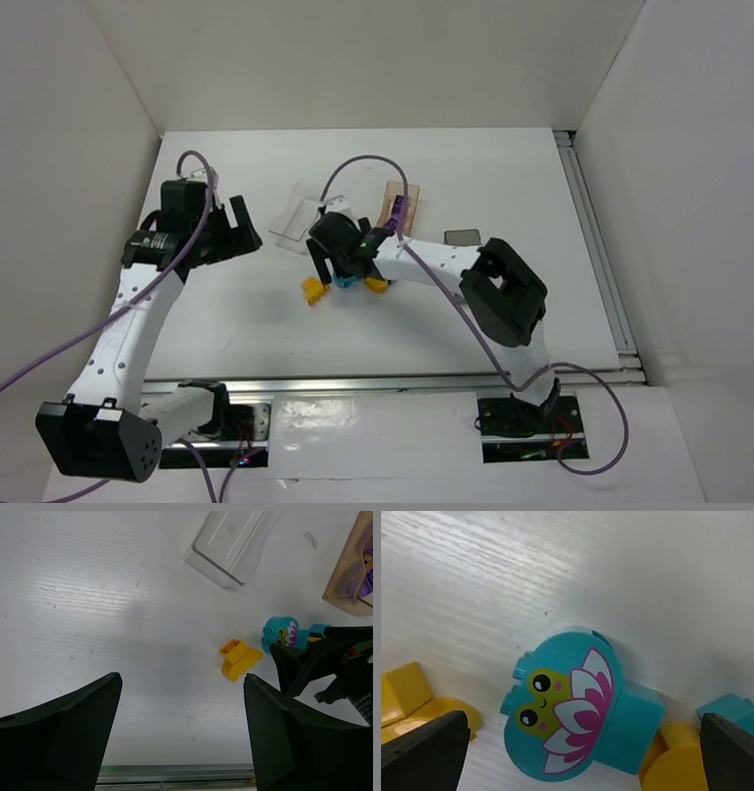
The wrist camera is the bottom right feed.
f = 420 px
The lateral shift required before the jaws line up with the teal flower brick seen at <568, 705> is 0.6 centimeters to the left.
